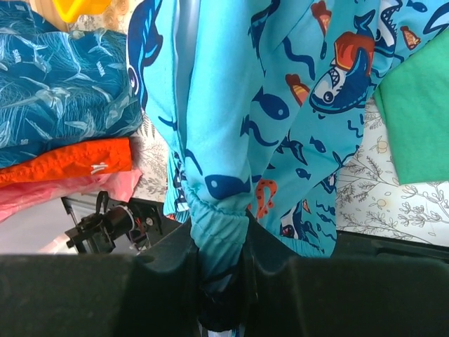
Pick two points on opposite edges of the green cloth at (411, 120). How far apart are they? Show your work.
Physical span ≈ 12.2 cm
Endpoints: (411, 57), (411, 182)
Span in the image = 182 - 57 = 125 px
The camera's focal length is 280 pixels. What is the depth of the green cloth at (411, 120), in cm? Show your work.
Distance = focal length * physical span / span in the image = 280 * 12.2 / 125 = 27.3 cm
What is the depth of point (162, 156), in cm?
50.3
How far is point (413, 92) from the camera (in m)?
0.251
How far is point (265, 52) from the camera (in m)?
0.128
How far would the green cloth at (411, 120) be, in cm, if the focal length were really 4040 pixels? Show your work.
Distance = focal length * physical span / span in the image = 4040 * 12.2 / 125 = 394.3 cm
